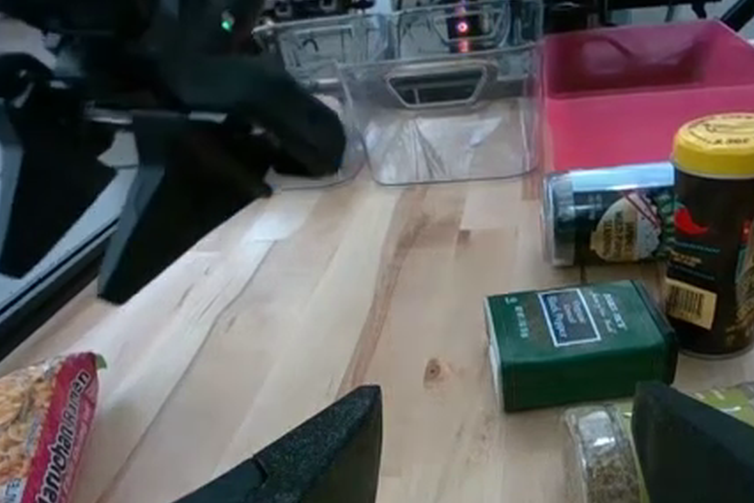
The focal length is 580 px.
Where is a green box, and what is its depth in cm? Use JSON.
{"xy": [583, 337], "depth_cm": 26.0}
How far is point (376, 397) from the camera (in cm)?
10.1
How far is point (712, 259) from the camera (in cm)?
25.4
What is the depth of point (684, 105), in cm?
41.6
